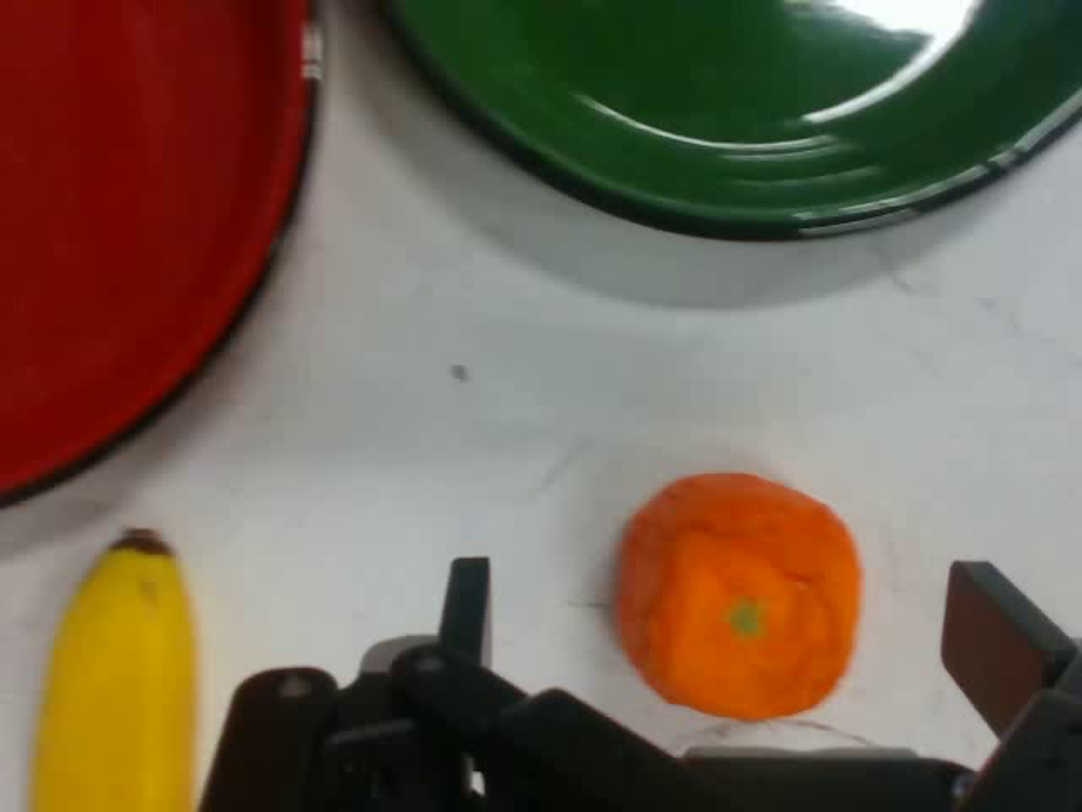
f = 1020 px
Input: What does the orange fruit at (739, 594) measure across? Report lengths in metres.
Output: The orange fruit at (739, 594): about 0.063 metres.
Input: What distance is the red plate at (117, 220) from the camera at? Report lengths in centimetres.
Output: I'd say 28.9 centimetres.
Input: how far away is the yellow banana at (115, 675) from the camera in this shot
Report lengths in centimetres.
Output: Approximately 25.5 centimetres.
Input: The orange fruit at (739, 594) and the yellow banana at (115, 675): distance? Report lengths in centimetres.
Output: They're about 15.4 centimetres apart.
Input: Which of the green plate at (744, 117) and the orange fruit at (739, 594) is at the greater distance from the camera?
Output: I think the green plate.
